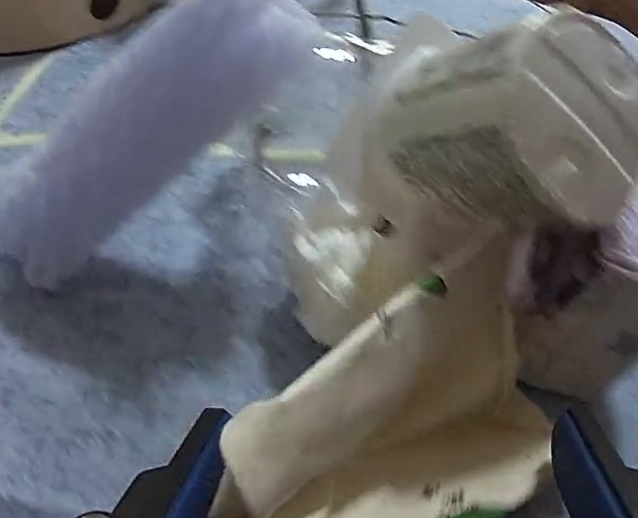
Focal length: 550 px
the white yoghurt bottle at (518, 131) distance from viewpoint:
9.5 cm
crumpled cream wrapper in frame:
true
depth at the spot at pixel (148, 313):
15.4 cm
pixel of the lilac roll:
(160, 131)
